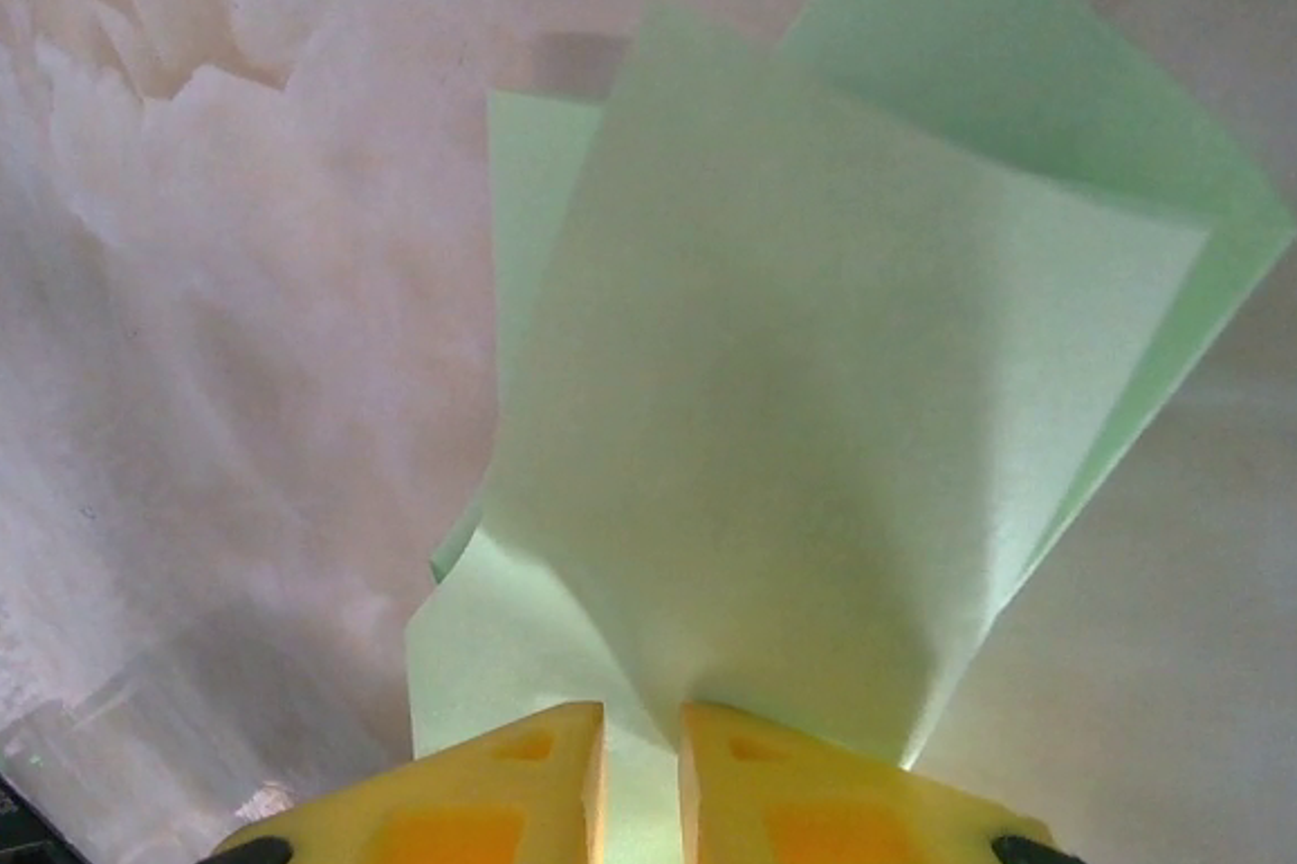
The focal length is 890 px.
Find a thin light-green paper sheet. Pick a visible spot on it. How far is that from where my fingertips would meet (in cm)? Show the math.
Where the fingertips would meet: at (645, 747), depth ≈ 9.3 cm
Thin light-green paper sheet: at (831, 353), depth ≈ 7.1 cm
Ahead = object depth - fingertip depth = 7.1 - 9.3 = -2.2 cm
Right of the fingertips ≈ 1.5 cm
Down from the fingertips ≈ -4.0 cm
Straight-line distance = √(ahead² + right² + down²) = √((-2.2)² + 1.5² + (-4.0)²) = 4.8 cm
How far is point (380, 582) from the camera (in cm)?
13.3
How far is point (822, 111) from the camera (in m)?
0.066
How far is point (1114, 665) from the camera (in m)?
0.071
